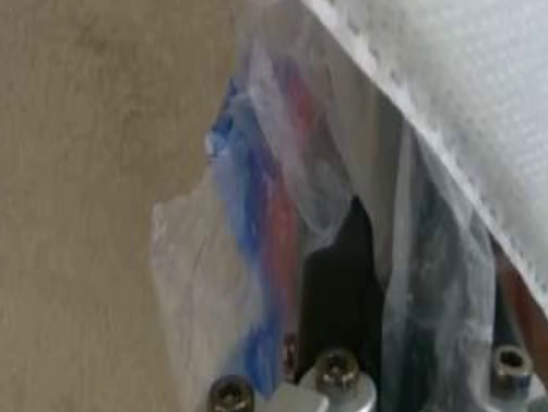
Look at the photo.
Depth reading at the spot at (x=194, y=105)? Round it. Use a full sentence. The camera is separated from the spot at (x=194, y=105) by 45 centimeters.
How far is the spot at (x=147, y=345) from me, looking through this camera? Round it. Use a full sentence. In this image, the depth of the spot at (x=147, y=345) is roughly 43 centimeters.
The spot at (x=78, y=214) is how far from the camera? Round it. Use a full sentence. From the lens, the spot at (x=78, y=214) is about 43 centimeters away.
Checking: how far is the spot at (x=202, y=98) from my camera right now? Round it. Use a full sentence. The z-distance from the camera to the spot at (x=202, y=98) is 45 centimeters.
